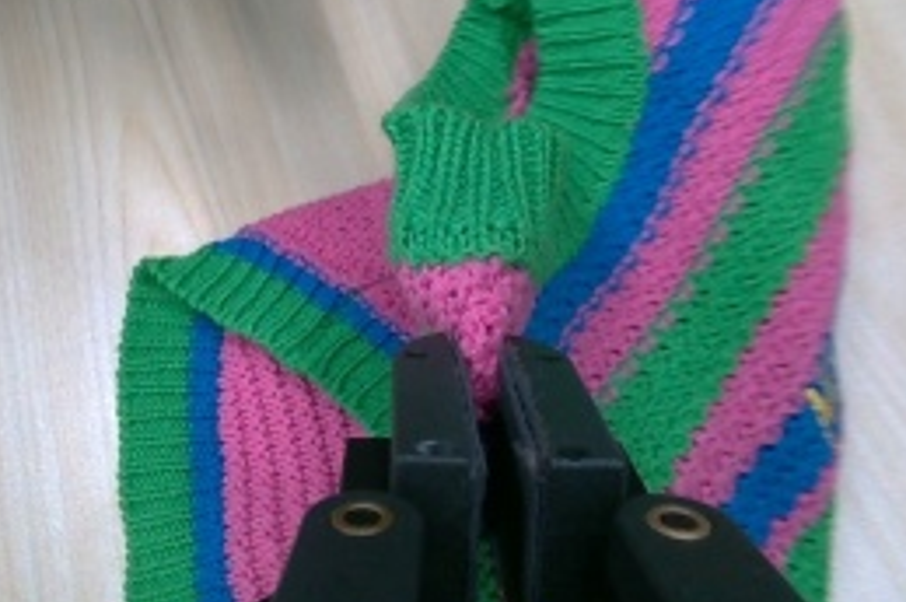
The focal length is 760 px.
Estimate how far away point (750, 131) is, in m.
0.161
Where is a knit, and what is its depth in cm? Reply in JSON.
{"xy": [606, 211], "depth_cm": 16.3}
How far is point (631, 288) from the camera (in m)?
0.157
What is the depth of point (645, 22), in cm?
17.0
